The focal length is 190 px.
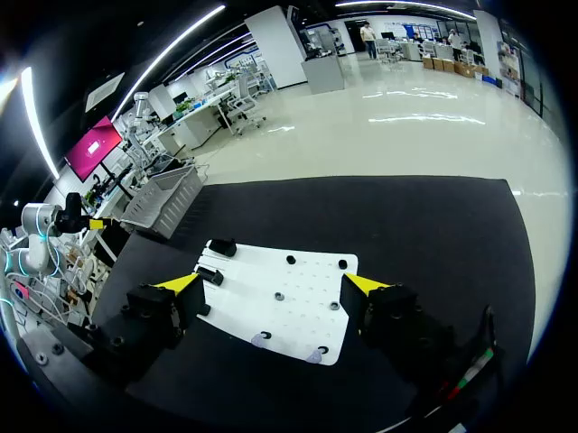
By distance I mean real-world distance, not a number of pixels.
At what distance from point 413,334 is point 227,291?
0.30 metres

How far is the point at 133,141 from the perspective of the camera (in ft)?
6.98

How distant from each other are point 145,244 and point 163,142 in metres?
4.19

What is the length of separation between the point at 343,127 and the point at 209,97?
342.9cm

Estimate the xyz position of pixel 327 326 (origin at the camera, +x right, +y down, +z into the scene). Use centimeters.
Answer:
(6.2, 14.7, 20.5)

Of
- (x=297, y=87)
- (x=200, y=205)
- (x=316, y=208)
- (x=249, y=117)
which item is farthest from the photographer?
(x=297, y=87)

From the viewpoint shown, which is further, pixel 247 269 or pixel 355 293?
pixel 247 269

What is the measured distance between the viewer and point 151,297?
0.187 feet

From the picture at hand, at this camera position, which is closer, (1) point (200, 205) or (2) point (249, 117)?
(1) point (200, 205)

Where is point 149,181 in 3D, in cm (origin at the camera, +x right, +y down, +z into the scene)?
(-55.0, -12.4, 67.8)

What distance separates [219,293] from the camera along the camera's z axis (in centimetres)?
29.6

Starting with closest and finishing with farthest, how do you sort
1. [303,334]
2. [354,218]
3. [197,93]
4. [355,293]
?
[355,293] < [303,334] < [354,218] < [197,93]

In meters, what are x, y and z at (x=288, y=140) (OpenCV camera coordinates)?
(0.128, -0.871, 2.248)

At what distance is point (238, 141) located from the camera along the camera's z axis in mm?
2890

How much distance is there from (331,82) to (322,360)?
3942 millimetres

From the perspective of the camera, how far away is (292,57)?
11.714ft

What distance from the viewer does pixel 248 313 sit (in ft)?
0.84

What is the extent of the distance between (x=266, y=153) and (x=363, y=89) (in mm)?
2292

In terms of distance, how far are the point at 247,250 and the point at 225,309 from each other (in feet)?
0.38

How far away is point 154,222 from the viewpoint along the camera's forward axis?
1.380 ft

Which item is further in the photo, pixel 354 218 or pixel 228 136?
pixel 228 136

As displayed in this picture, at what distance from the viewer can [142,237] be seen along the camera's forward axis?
54.4cm

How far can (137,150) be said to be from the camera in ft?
7.47
